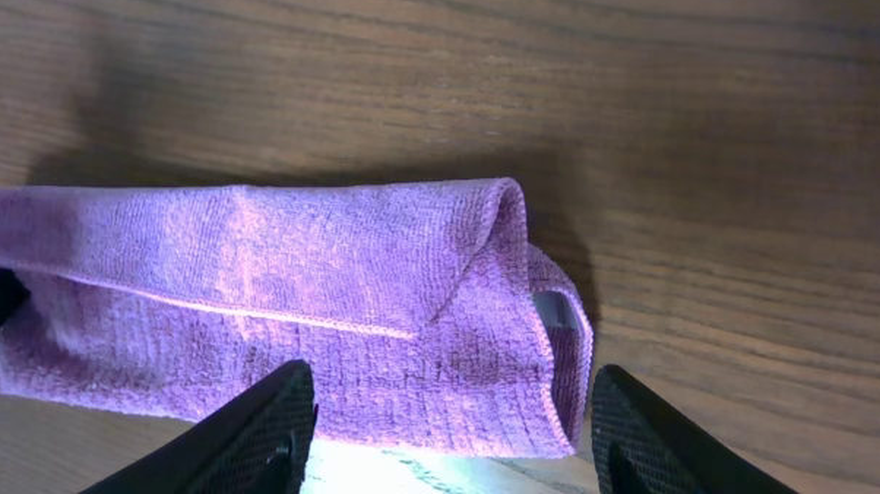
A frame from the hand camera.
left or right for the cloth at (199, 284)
Left, judging by the image.

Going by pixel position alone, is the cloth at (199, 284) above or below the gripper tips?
In the image, the cloth at (199, 284) is above the gripper tips.

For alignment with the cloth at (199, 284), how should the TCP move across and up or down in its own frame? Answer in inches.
Move the gripper 4.3 in left and 1.4 in down.

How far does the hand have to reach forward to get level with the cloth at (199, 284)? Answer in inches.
Roughly 4.1 in ahead of the tips.

